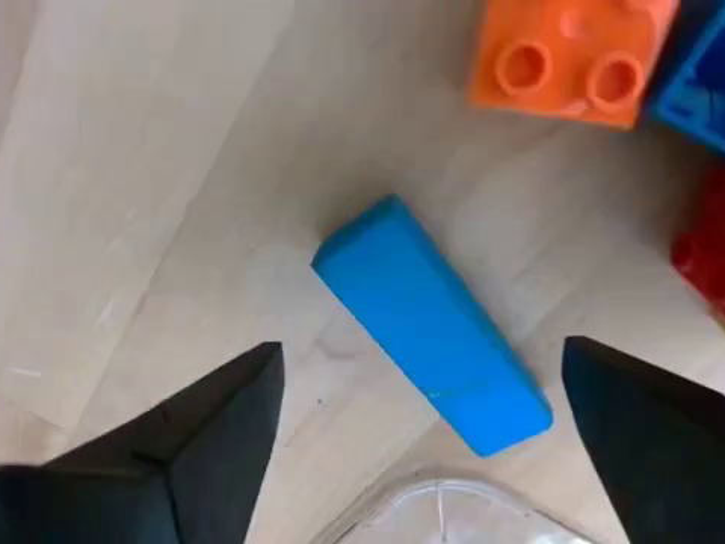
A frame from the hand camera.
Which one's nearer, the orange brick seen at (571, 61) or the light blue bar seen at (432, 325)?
The orange brick
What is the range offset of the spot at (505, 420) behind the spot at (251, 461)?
4.6 centimeters
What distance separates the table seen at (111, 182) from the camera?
12.4 centimeters
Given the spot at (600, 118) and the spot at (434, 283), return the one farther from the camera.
The spot at (434, 283)
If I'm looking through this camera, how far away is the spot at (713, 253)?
10.8 centimeters
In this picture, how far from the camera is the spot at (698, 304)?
12.5 centimeters
